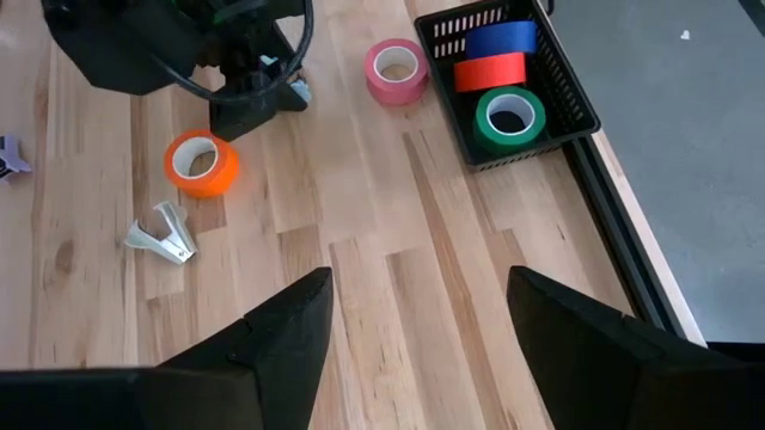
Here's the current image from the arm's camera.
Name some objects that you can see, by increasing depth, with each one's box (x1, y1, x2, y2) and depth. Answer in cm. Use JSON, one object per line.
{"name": "orange tape roll", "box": [454, 53, 526, 92], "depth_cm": 32.2}
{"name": "blue tape roll", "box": [466, 20, 537, 60], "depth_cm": 32.4}
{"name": "black plastic basket", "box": [415, 0, 600, 171], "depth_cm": 33.0}
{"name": "white staple remover", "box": [124, 201, 197, 265], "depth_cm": 33.8}
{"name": "green tape roll", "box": [473, 86, 546, 154], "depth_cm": 34.7}
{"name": "pink tape roll", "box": [365, 38, 428, 105], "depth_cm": 38.0}

